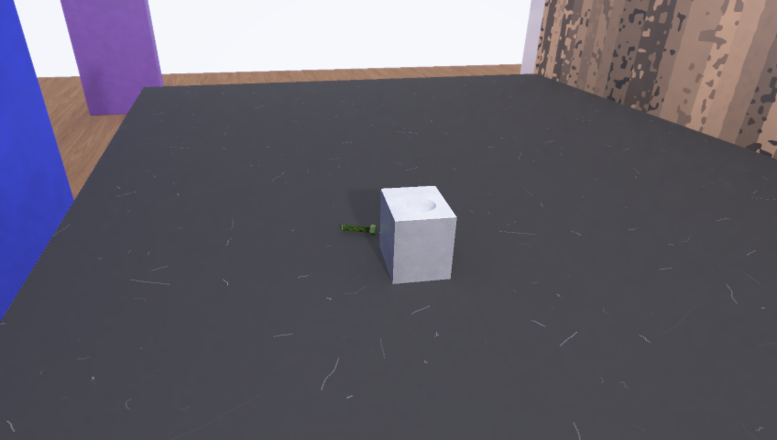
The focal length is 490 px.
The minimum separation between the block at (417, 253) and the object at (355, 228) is 0.018 m.
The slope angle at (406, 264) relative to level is 90 deg.
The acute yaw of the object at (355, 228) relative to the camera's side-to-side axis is 7 deg.
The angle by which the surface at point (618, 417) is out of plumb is 90 deg.
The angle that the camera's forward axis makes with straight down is 62 deg.
